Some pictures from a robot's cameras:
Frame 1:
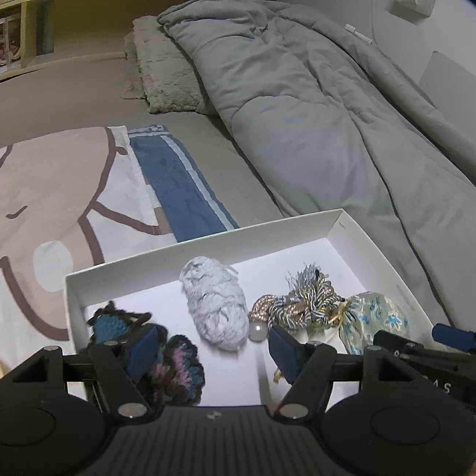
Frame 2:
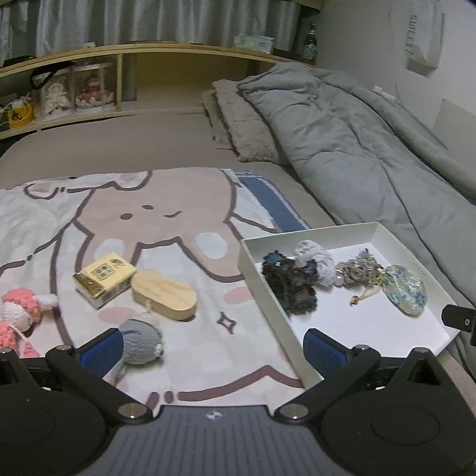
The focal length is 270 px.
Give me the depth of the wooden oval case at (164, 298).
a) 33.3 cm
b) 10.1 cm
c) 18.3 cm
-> a
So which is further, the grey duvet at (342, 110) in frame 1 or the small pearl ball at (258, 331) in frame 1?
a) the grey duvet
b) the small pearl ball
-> a
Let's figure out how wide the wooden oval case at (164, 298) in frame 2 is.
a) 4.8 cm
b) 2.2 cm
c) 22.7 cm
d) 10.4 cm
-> a
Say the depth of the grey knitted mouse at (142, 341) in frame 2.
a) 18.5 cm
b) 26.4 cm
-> b
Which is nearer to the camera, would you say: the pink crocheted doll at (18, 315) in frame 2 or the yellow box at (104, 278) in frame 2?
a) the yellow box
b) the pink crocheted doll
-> b
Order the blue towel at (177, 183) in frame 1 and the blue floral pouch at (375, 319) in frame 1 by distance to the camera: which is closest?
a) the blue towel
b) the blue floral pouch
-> b
